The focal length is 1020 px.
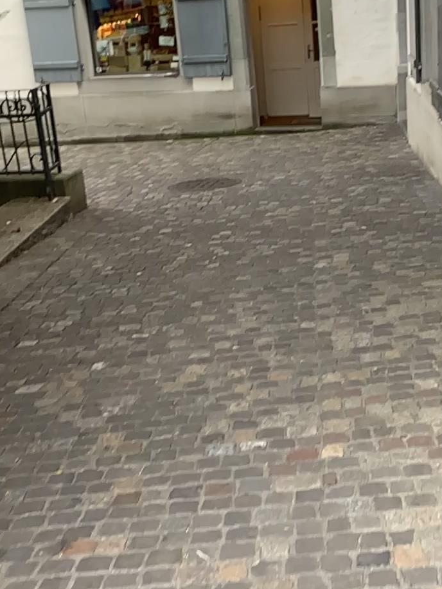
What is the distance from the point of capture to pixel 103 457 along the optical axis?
3.72 meters

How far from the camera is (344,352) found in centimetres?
452

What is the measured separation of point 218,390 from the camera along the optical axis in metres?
4.25

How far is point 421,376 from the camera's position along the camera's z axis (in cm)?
411

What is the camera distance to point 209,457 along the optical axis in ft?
11.8

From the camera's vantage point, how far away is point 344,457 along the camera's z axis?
3461 millimetres

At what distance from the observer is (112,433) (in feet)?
12.9
